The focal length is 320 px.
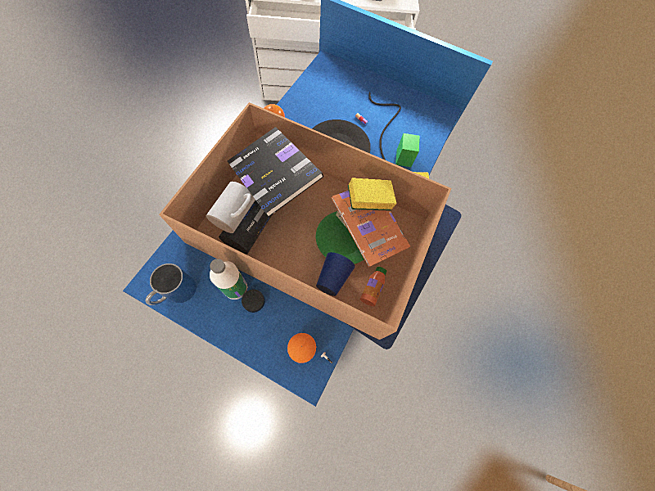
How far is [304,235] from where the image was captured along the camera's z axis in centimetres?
92.0

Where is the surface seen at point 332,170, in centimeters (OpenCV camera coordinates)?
(1.4, -23.1, 97.2)

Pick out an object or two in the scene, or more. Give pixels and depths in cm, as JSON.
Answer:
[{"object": "book", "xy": [274, 170], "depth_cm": 78.0}, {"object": "mug", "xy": [231, 207], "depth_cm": 76.5}, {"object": "box", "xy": [408, 150], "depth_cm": 96.9}, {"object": "cap", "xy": [253, 300], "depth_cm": 82.6}]

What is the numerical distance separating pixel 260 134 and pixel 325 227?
36.0cm

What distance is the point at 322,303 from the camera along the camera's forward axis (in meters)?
0.753

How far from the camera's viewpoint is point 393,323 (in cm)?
70.5

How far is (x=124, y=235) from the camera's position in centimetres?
164.3

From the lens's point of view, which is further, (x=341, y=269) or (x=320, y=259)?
(x=320, y=259)

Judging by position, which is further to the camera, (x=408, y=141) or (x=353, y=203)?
(x=408, y=141)

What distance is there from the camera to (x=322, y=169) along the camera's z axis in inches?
38.96

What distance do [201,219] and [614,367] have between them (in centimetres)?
198.3

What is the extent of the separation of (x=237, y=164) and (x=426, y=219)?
56.8cm

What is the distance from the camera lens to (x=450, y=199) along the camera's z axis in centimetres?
184.6

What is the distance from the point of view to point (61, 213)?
166.9 centimetres

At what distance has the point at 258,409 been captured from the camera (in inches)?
54.12

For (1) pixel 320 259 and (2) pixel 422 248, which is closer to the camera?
(2) pixel 422 248

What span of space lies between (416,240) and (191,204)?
2.091 feet

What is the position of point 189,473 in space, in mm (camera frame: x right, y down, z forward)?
(-557, 921, 1274)
